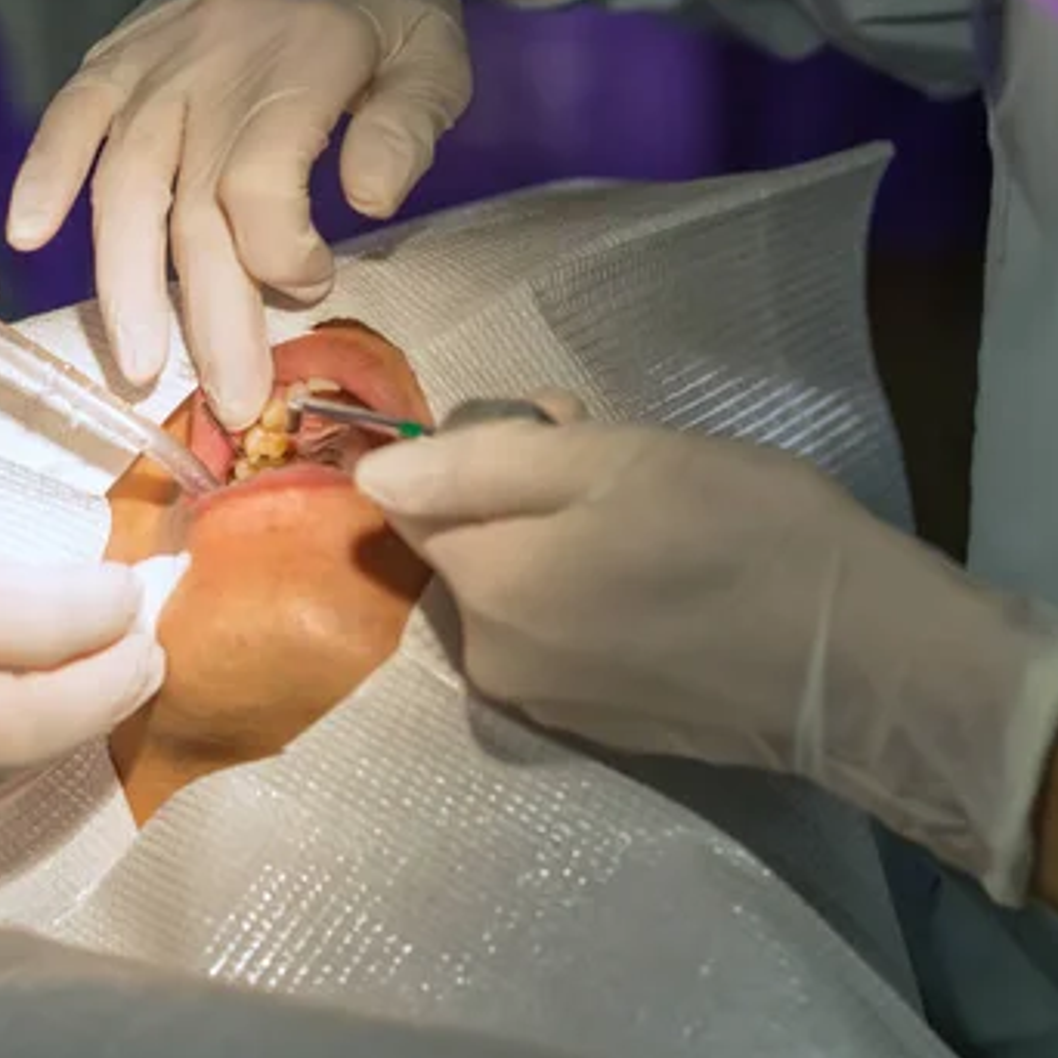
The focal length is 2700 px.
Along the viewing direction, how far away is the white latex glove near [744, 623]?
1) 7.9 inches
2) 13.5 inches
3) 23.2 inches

3)

